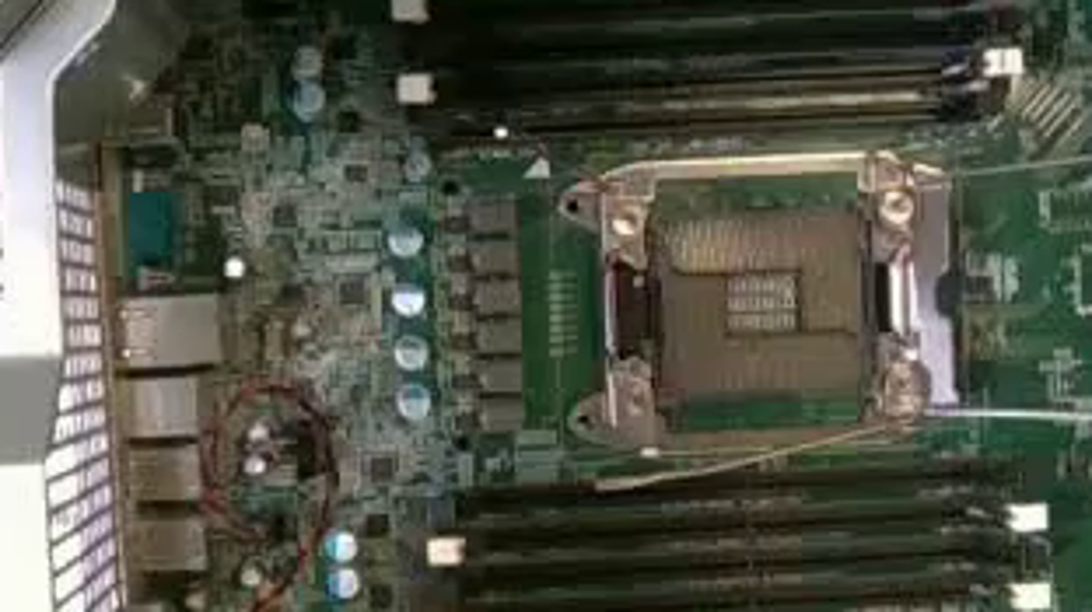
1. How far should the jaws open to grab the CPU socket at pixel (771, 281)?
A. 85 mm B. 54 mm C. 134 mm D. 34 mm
A.
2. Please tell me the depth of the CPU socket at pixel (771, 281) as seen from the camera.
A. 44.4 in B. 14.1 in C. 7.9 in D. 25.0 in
B.
